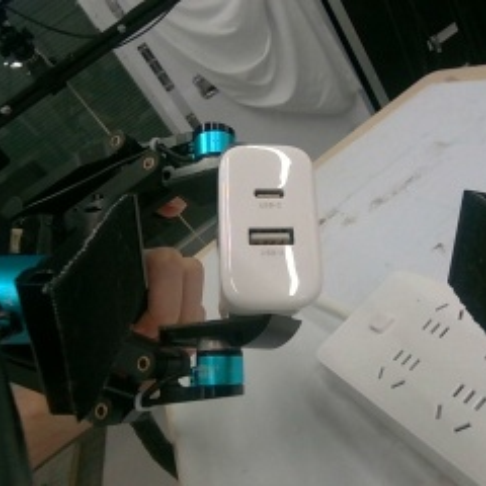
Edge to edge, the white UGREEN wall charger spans 2.6 centimeters.
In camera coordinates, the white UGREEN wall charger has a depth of 11.9 centimeters.
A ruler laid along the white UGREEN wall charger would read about 4.6 centimeters.
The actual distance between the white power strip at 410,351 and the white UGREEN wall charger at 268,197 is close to 16.7 centimeters.
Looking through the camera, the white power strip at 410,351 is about 24.6 centimeters away.
